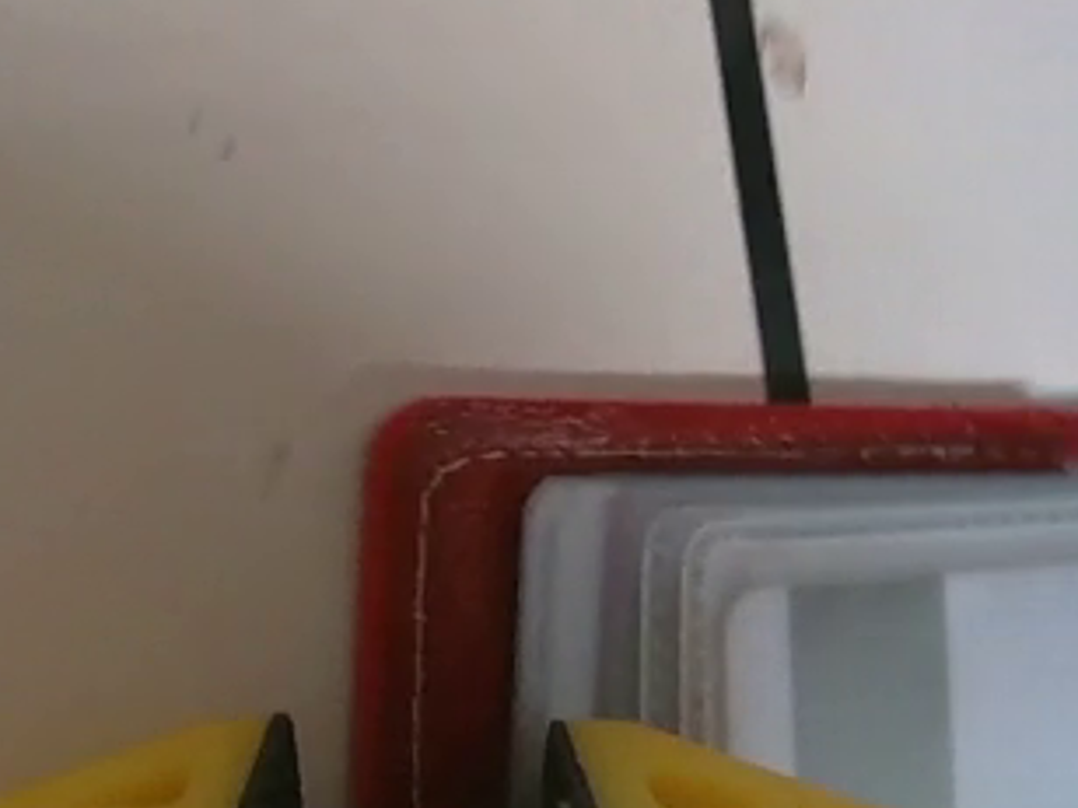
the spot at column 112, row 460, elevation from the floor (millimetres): 0
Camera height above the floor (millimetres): 96
